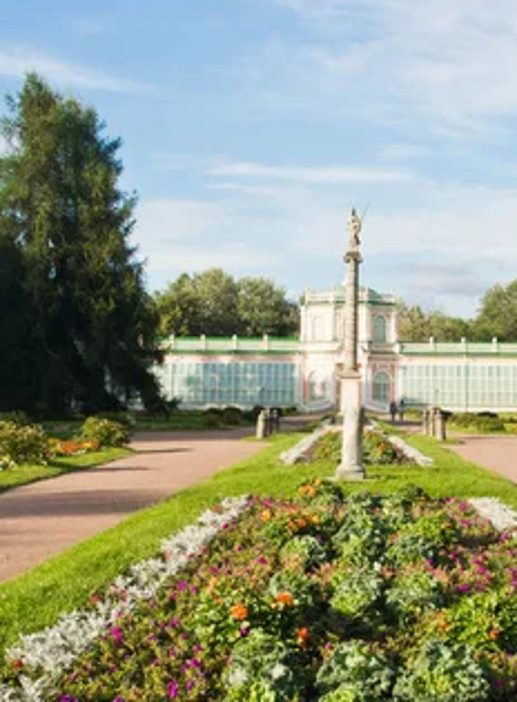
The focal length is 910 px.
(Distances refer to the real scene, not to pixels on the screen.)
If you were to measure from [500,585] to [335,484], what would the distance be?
19.5ft

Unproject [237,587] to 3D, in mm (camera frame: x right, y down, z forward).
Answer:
(-144, 1588, 6051)

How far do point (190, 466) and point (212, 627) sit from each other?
1321 centimetres

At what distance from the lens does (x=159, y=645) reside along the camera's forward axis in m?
5.41

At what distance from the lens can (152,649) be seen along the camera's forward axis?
208 inches

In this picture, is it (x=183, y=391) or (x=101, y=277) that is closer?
(x=101, y=277)

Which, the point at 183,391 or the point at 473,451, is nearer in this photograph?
the point at 473,451

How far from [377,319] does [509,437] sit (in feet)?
110

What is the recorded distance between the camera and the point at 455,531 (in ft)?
27.8

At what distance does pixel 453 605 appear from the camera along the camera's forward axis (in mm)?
5941

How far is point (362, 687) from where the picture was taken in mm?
4306

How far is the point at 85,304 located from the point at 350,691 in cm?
3448

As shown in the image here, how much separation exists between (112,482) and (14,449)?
3294 mm

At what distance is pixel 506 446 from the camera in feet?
88.7

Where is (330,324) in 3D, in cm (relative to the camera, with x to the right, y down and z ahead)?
(518, -186, 6521)

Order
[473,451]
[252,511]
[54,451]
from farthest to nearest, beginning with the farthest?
[473,451]
[54,451]
[252,511]

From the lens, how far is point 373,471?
1563cm

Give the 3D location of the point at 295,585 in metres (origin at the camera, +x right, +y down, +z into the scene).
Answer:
(0.24, 1.55, 5.92)

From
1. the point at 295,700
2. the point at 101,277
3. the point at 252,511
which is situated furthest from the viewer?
the point at 101,277

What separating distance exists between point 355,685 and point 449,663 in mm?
500

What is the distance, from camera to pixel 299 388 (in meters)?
65.2

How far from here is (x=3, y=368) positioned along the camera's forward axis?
36.4 meters

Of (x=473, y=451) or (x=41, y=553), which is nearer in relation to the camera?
(x=41, y=553)
